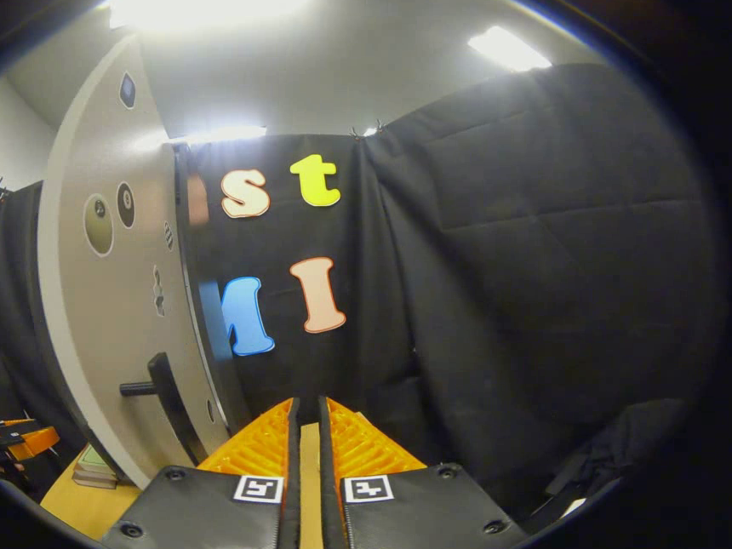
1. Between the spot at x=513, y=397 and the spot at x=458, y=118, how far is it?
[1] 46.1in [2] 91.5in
1
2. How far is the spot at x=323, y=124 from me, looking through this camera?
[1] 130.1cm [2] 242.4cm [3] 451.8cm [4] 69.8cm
1
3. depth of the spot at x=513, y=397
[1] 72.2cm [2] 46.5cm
1
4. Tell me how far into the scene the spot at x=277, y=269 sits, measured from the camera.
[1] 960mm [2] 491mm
1
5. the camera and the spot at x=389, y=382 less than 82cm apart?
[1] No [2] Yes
1
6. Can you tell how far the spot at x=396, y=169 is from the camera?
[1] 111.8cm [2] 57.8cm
1
